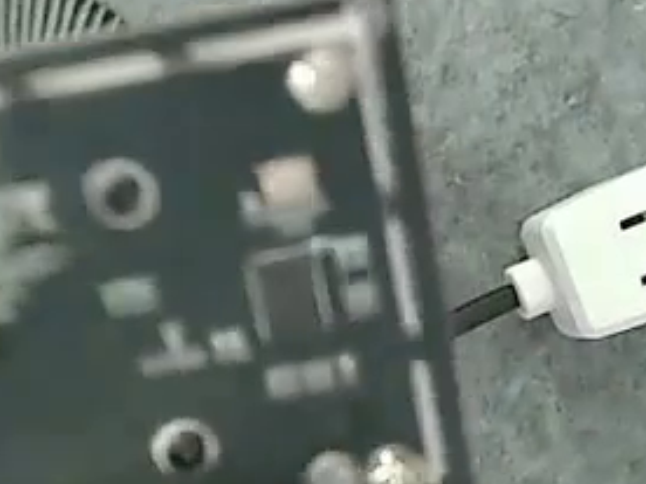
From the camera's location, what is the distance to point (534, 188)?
0.236 metres

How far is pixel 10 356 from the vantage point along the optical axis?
8.2cm

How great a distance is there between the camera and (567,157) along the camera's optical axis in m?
0.236

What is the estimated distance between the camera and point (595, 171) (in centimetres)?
23.7

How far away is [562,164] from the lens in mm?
236

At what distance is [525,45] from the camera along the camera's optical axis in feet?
0.769

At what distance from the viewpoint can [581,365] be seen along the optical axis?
238mm

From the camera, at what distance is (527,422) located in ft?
0.779

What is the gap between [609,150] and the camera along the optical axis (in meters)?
0.237

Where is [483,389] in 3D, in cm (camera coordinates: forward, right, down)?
(23.6, 3.6, 3.3)
